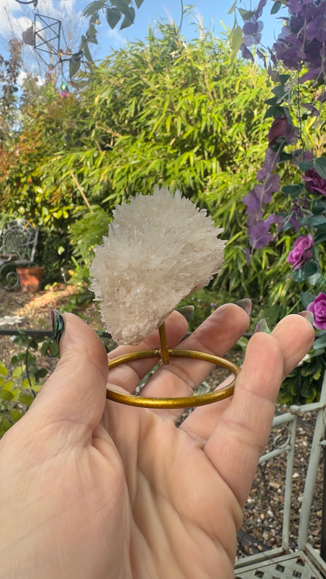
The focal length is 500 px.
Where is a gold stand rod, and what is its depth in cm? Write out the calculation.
Position in the image: (163, 344)
Edges: (163, 322), (165, 365)
Span in the image = sqrt((165 - 163)^2 + (365 - 322)^2) = 43 px
Real span ≈ 2.2 cm
Distance from the camera = focal length * real span / span in the image = 500 * 2.2 / 43 = 25.6 cm
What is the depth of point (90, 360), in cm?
21.6
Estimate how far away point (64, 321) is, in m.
0.225
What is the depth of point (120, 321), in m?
0.209
